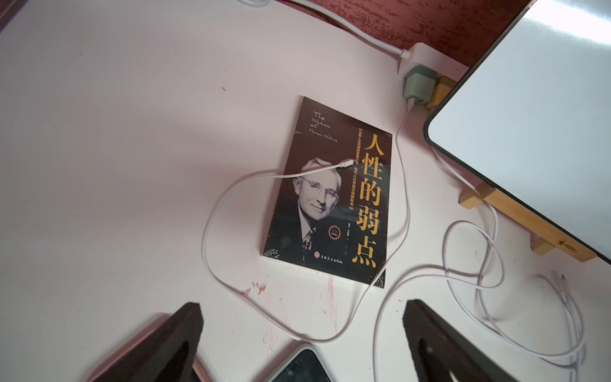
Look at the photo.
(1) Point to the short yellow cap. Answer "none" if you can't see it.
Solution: none
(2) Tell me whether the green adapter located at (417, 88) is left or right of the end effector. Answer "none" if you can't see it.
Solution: right
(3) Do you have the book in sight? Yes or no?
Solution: yes
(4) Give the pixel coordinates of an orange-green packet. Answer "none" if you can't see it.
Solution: none
